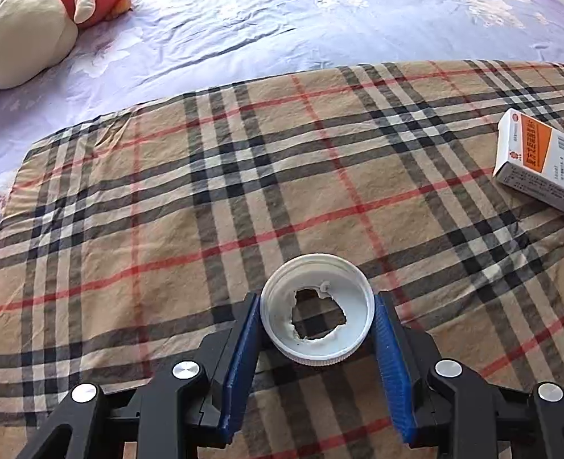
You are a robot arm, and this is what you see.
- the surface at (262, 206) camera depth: 15.7 cm
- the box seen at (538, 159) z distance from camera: 13.8 cm
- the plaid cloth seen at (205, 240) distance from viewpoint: 15.0 cm
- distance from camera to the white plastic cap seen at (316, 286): 13.2 cm
